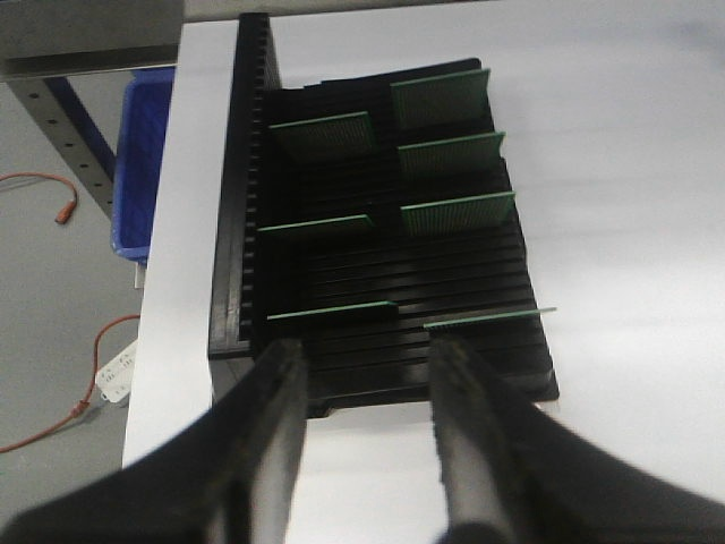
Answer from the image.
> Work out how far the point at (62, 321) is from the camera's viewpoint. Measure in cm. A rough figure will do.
113 centimeters
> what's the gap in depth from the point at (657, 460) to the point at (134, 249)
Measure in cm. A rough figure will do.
50 centimeters
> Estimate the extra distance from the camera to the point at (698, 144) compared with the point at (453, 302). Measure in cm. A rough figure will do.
9 centimeters
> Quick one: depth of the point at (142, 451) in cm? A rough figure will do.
33 centimeters
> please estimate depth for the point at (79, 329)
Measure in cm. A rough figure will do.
112 centimeters
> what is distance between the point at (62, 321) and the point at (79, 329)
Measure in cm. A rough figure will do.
4 centimeters
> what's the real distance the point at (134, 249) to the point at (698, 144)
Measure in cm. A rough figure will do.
71 centimeters
